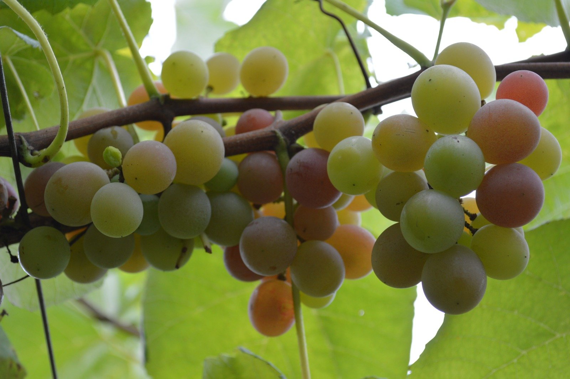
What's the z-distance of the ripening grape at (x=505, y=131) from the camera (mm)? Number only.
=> 193
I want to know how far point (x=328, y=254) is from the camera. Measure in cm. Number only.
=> 22.8
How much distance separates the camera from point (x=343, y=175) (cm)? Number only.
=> 20.9
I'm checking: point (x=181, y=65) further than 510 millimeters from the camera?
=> nope
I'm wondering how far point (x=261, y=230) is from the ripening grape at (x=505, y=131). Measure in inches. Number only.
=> 3.0
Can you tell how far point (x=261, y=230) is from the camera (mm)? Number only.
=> 220
